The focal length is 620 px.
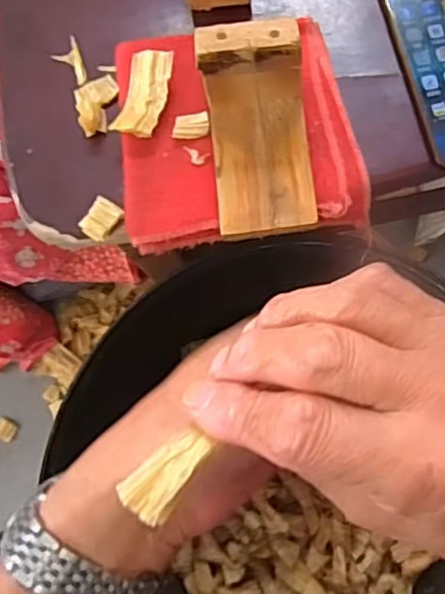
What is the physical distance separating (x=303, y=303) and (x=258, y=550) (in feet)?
1.43

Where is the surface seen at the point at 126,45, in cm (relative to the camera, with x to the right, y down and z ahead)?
(-6.6, -18.0, 44.1)

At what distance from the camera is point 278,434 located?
0.660 ft

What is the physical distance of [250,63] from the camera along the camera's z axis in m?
0.35

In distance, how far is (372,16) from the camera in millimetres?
429

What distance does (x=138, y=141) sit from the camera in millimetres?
421

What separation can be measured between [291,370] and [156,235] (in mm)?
225

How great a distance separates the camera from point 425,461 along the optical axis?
0.19 metres

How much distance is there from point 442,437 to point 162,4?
390 millimetres

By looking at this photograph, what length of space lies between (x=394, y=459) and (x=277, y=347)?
0.05 meters

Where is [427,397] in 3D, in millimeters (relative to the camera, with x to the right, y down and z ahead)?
(65, 31, 194)

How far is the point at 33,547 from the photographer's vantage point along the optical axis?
0.27 metres

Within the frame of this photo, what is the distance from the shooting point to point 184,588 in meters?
0.63

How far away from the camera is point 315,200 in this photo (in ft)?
1.26

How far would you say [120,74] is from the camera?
436mm

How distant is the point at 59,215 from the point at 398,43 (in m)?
0.26

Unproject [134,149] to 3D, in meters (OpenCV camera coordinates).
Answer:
(-0.056, -0.101, 0.422)

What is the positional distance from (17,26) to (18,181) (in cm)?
11.9
